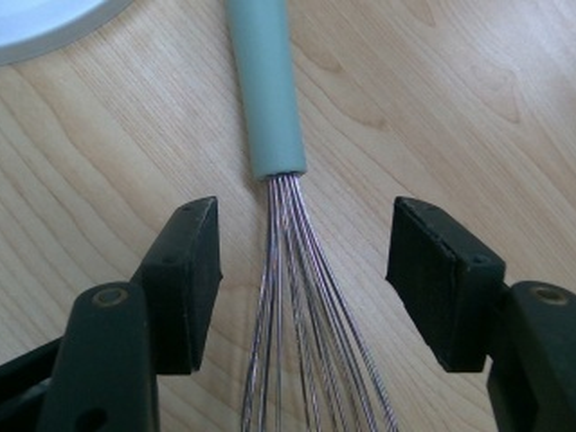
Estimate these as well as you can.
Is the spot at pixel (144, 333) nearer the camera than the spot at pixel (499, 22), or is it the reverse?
Should be the spot at pixel (144, 333).

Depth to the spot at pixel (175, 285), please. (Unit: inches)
About 2.9 inches.

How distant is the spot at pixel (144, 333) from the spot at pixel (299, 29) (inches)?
I'd say 6.4 inches.

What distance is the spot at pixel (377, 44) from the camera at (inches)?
The camera is 7.5 inches from the spot at pixel (377, 44).

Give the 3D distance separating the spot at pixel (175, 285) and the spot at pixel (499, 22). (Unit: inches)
approx 8.7 inches

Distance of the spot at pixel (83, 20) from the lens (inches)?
6.1 inches.

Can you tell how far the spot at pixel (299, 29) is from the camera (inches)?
7.2 inches.

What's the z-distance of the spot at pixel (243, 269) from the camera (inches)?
6.7 inches or so.

